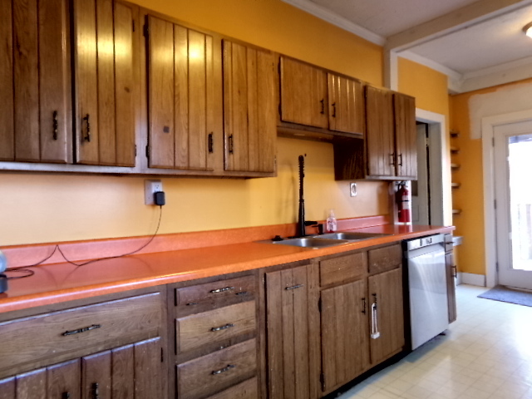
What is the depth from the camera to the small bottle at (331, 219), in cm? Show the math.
Opposite edges: (331, 209), (331, 232)
Real size across the line of sight ≈ 18.1 cm
Size in the image = 232 - 209 = 23 px
Focal length ≈ 370 px
Distance = focal length · real size / size in the image = 370 · 18.1 / 23 = 291.2 cm
